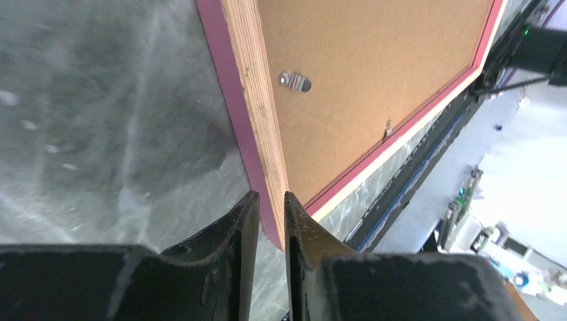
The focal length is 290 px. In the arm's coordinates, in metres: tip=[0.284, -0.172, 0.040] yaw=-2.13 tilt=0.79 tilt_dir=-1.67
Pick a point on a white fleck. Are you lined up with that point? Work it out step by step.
White fleck: pixel (30, 126)
Going straight down, the gripper lands at: (235, 169)
Gap right in the picture ~ -0.079 m
Gap up in the picture ~ 0.052 m
Picture right, in the arm's axes = (cos(yaw), sin(yaw)) = (cos(-2.13), sin(-2.13)) = (-0.531, -0.848)
Picture up, in the arm's axes = (-sin(yaw), cos(yaw)) = (0.848, -0.531)
Move = gap right * picture right + gap up * picture up = -0.079 * (-0.531, -0.848) + 0.052 * (0.848, -0.531) = (0.086, 0.039) m
New position = tip + move = (0.284, -0.172) + (0.086, 0.039) = (0.370, -0.133) m
Length of the move = sqrt(0.086**2 + 0.039**2) = 0.094 m
Lined up (within 0.02 m)? 0.094 >= 0.02, so no
